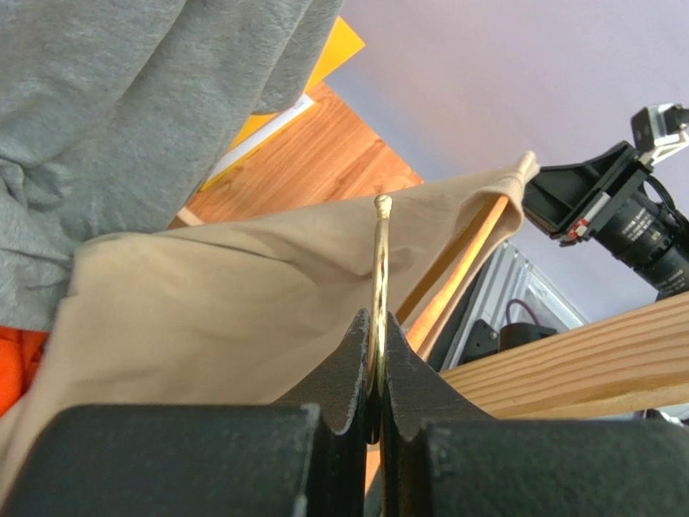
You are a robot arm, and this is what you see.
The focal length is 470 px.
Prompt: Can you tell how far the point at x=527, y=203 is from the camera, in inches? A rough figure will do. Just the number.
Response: 17

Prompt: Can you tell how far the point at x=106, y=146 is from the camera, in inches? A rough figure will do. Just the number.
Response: 15

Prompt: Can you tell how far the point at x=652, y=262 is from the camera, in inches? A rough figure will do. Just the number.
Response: 15

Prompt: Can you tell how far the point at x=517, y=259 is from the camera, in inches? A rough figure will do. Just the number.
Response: 35

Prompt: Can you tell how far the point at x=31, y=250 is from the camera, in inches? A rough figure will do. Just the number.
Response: 13

